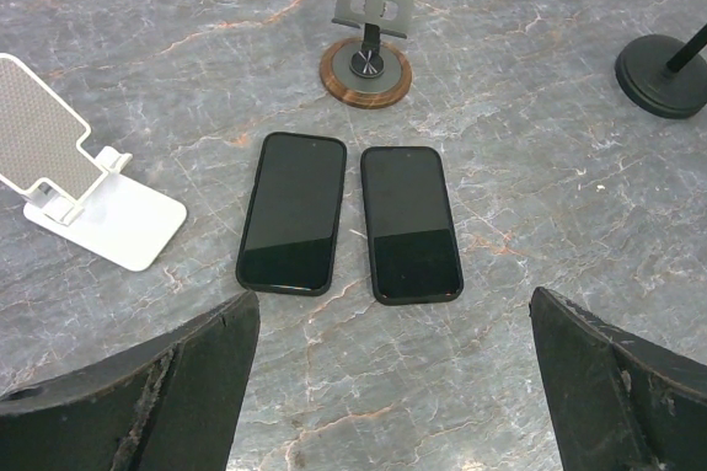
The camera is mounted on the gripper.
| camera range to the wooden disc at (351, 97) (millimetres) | 471 |
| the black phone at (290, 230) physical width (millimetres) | 75 |
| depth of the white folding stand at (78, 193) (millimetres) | 339 |
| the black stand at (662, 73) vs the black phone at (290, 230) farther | black stand |
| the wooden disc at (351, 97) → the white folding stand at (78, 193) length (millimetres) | 248 |
